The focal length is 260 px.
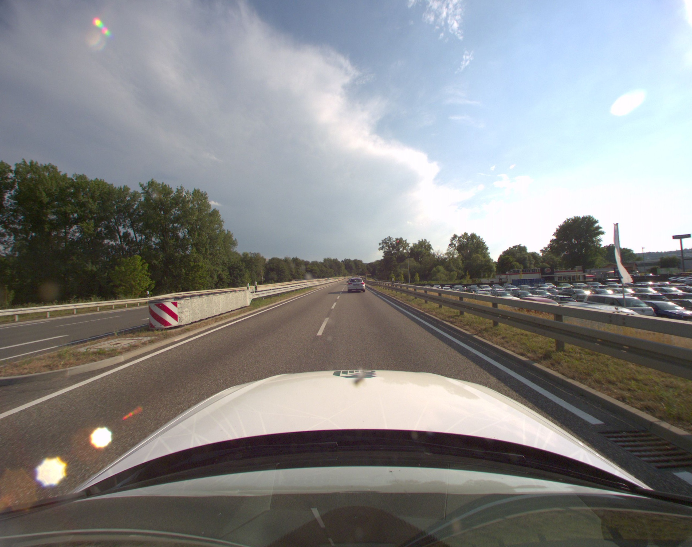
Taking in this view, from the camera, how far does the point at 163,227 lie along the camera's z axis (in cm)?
7980

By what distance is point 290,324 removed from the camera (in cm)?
875

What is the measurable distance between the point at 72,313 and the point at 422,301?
24160 millimetres

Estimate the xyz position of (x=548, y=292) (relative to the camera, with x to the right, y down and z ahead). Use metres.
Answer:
(29.26, 2.93, 38.32)

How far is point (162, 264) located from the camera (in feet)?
250

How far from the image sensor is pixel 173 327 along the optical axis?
7.78 metres

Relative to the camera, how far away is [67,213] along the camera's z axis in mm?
65001

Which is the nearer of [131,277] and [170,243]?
[131,277]

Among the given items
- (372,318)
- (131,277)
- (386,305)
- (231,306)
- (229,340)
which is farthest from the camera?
(131,277)

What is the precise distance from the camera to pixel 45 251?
68608mm

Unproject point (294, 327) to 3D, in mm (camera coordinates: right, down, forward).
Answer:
(-1782, 1732, 8208)

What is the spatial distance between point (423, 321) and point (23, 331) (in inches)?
646

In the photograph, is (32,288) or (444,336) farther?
(32,288)

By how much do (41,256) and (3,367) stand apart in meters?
98.8

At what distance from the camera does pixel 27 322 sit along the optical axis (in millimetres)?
14786

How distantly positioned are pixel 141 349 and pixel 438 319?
8040mm

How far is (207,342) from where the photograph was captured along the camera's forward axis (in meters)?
6.29

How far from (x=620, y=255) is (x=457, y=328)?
1900 cm

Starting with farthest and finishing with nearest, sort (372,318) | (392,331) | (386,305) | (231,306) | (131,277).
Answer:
(131,277) → (386,305) → (231,306) → (372,318) → (392,331)

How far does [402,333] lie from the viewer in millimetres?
6996

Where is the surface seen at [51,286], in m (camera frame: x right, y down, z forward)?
(-76.71, 3.79, 66.41)

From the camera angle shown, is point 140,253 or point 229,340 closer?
point 229,340

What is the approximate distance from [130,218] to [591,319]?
10591 centimetres
